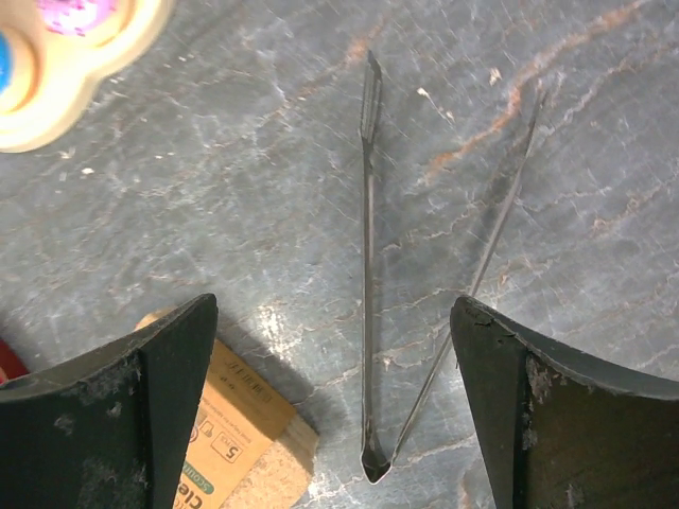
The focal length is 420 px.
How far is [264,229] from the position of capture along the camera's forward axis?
0.998ft

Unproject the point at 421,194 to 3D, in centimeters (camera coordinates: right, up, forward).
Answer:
(5.7, 4.2, 28.4)

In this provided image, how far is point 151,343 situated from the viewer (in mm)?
100

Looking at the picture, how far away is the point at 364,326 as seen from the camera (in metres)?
0.288

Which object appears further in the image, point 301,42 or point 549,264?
point 301,42

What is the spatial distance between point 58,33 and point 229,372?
28.5cm

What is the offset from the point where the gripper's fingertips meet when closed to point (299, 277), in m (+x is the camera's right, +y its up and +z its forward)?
(-0.025, 0.002, 0.149)

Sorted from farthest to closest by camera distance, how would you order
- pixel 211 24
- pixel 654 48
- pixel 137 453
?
pixel 211 24 > pixel 654 48 > pixel 137 453

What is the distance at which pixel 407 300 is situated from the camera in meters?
0.284

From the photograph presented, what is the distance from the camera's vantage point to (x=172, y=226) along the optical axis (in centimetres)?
31.8

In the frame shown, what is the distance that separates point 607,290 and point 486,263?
7.6 cm

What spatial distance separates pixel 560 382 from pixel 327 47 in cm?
28.4

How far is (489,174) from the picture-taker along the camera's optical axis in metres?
0.276

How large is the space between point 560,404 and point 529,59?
264mm

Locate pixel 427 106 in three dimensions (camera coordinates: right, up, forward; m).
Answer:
(0.061, 0.103, 0.284)

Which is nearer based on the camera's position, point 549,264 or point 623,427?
point 623,427

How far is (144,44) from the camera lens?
31.9 centimetres

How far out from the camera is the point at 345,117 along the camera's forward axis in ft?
0.966

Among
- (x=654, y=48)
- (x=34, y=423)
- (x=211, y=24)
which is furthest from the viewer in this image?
(x=211, y=24)

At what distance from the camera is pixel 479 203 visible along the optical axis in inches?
10.89

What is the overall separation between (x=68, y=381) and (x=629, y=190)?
1.000 ft

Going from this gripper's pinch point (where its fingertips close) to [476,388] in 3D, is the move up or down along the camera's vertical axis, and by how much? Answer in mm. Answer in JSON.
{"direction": "down", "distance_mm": 22}

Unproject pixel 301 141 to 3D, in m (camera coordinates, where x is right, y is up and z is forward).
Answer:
(-0.026, 0.083, 0.300)

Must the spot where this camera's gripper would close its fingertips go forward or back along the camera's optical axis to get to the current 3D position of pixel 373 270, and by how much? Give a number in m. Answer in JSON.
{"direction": "forward", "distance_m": 0.139}

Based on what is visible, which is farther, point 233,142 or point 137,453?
point 233,142

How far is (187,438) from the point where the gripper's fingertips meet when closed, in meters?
0.062

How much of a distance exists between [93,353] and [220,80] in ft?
0.887
